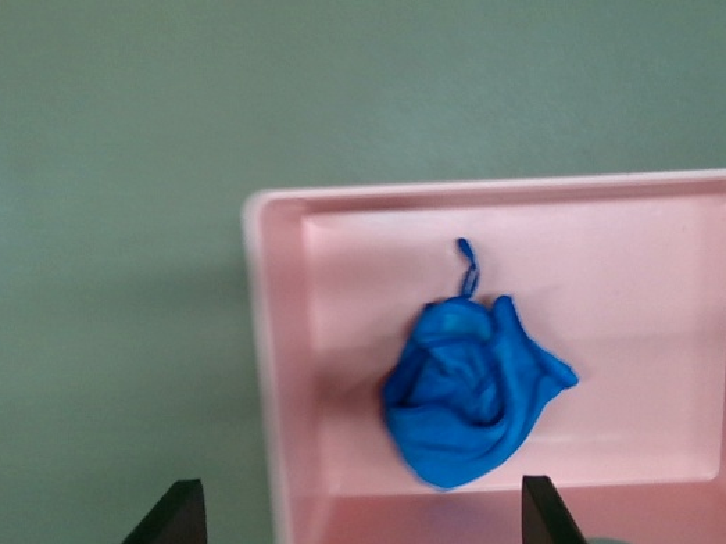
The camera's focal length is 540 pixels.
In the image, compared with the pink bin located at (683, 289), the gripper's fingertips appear lower.
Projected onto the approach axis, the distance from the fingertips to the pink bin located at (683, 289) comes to 9 in.
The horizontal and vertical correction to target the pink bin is 8 in to the right and 1 in up.
